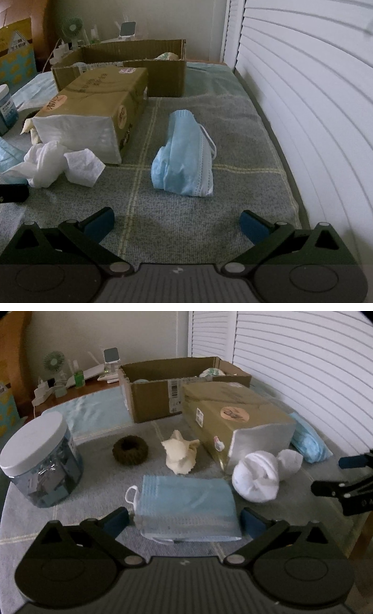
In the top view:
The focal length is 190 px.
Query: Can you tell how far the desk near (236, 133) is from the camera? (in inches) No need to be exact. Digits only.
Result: 9
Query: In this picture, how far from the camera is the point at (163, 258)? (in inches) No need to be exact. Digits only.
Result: 5
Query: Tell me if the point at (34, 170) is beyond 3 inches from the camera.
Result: yes
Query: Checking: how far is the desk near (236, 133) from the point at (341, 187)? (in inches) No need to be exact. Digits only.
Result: 5
